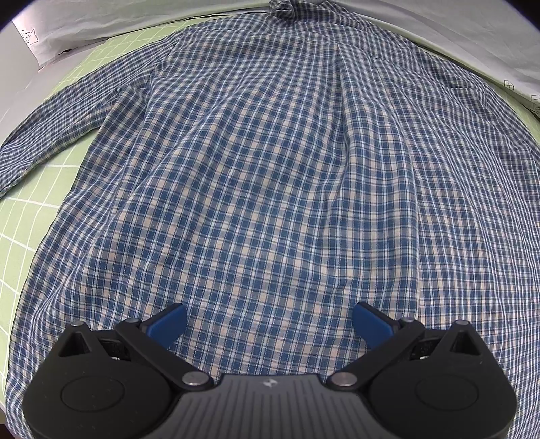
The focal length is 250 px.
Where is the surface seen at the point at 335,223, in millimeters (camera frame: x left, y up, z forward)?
(-47, 17, 176)

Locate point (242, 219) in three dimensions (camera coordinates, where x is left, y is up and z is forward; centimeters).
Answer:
(1.9, 2.0, 18.0)

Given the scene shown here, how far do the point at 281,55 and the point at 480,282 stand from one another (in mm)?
308

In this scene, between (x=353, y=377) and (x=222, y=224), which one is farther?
(x=222, y=224)

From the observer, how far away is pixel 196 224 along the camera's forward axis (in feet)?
0.555

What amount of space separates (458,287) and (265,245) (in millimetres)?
160

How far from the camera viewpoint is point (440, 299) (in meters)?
0.159

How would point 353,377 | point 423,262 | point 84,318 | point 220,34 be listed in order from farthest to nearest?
point 220,34 → point 423,262 → point 84,318 → point 353,377

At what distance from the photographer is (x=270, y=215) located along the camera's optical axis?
0.182 m

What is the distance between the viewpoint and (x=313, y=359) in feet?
0.496

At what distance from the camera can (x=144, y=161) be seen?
7.17 inches

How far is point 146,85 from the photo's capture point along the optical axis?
0.765 ft

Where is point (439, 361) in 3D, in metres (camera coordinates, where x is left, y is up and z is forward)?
(-0.052, -0.035, 0.059)

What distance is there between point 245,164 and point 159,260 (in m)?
0.095

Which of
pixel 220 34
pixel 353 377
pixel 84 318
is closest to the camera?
pixel 353 377

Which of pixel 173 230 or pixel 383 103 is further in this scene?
pixel 383 103

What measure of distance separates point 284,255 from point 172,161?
0.345 feet

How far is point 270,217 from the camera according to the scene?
18.1 centimetres

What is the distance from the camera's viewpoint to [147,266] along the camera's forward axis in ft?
0.508

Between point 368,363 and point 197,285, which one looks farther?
point 197,285

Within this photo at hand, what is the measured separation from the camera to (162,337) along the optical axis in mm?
105

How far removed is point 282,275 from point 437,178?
0.550 feet

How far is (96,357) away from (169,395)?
30mm
